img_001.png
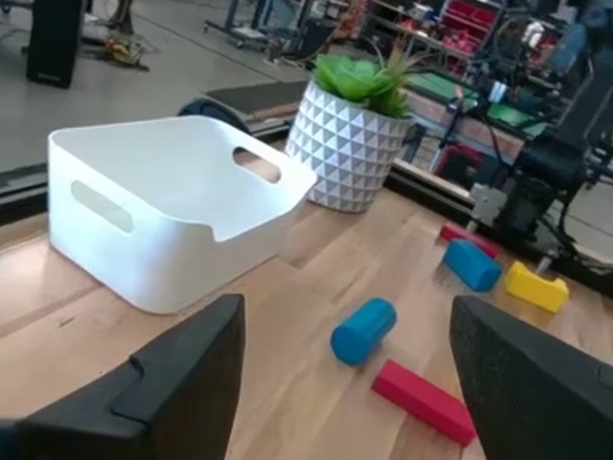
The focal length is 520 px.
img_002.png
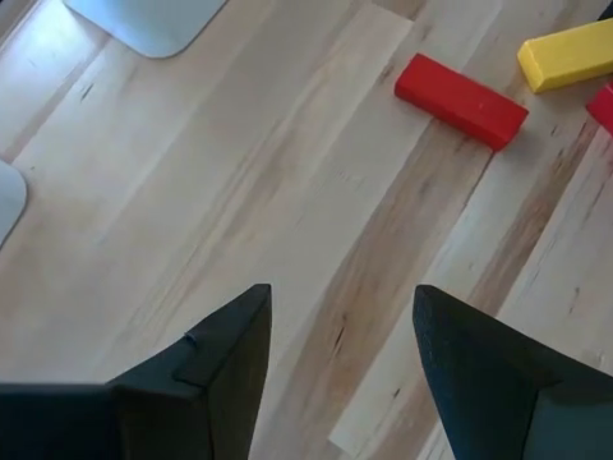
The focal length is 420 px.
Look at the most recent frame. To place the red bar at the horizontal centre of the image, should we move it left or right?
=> left
